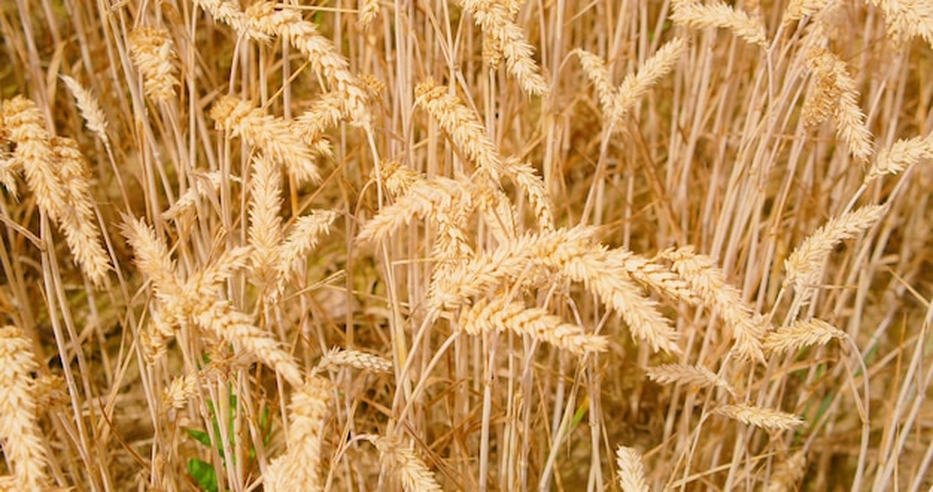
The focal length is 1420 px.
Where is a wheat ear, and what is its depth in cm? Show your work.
Pixel: (501, 266)
Endpoints: (428, 298), (593, 228)
Size in pixels = √((593 - 428)² + (298 - 228)²) = 179 px
Actual size ≈ 8.5 cm
Depth = focal length × actual size / size in pixels = 1420 × 8.5 / 179 = 67.4 cm
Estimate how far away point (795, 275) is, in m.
0.805
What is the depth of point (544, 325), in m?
0.646
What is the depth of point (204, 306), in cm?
65.3
